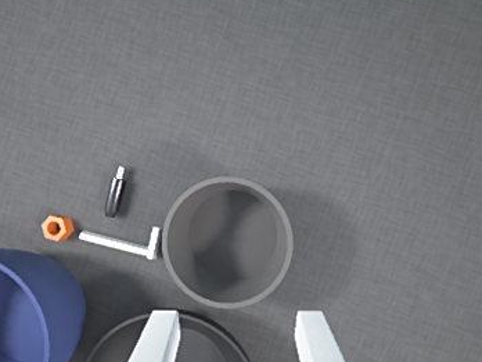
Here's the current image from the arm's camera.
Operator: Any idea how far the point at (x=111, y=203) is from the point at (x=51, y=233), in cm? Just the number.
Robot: 6.2
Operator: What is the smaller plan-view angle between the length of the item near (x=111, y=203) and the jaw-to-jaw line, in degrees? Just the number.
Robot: 75
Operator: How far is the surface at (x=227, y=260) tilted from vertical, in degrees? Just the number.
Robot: 90
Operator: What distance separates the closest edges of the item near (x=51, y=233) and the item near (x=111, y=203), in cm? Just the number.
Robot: 3.5
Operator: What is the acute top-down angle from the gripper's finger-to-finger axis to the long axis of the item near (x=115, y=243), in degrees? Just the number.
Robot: 13
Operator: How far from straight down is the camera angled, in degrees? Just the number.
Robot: 5
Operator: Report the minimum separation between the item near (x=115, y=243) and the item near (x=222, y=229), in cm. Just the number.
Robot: 1.9
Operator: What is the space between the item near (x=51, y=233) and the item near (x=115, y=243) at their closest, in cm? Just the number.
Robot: 1.1
